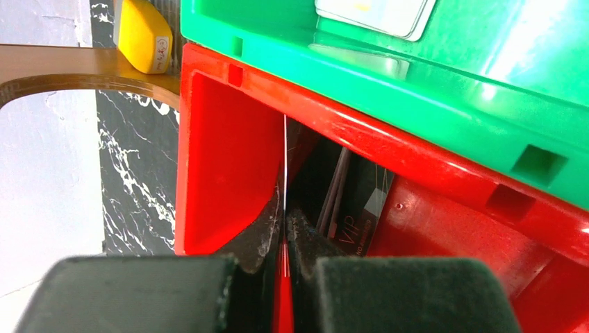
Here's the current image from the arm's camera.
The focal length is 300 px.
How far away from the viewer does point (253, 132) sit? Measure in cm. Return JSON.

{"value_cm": 16.3}

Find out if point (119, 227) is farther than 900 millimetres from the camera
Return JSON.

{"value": false}

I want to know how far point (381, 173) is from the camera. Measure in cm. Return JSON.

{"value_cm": 15.6}

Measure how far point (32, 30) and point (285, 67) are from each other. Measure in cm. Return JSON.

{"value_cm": 41.5}

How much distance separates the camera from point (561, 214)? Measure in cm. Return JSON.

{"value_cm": 5.8}

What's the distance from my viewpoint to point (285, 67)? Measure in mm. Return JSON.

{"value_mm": 90}

